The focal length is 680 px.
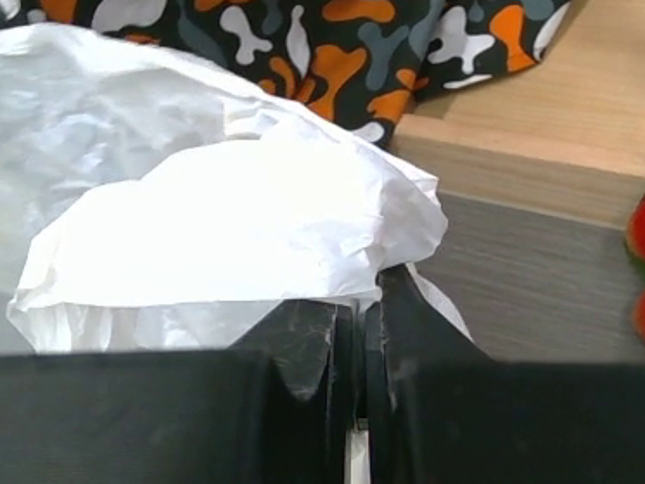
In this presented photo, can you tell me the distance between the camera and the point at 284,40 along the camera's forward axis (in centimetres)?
42.5

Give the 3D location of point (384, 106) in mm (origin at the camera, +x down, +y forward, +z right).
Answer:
(-81, 399, 37)

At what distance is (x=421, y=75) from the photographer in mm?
464

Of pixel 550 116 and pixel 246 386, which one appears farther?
pixel 550 116

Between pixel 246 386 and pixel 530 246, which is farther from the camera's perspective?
pixel 530 246

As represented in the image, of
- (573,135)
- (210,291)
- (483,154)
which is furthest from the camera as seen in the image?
(573,135)

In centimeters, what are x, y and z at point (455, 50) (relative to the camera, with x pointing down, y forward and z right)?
(-13.2, 45.4, 9.2)

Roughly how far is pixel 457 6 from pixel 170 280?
0.389 meters

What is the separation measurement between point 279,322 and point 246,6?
33.3 cm

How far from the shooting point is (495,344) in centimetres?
35.7

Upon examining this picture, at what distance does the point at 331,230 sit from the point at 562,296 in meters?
0.277

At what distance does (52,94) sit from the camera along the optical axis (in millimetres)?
208

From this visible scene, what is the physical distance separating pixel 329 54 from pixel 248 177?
13.30 inches

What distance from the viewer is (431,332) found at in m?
0.093

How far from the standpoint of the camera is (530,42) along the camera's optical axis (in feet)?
1.457

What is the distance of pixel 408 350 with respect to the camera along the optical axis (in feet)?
0.286

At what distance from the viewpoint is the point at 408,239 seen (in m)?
0.124

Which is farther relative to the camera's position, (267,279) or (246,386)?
(267,279)

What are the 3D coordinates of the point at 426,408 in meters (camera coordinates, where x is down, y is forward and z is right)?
(0.008, 0.034, 0.005)

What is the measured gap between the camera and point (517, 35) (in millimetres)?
446

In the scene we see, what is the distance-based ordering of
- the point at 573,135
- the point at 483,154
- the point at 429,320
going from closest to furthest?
the point at 429,320 < the point at 483,154 < the point at 573,135

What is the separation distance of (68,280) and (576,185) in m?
0.289

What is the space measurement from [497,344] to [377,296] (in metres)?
0.264
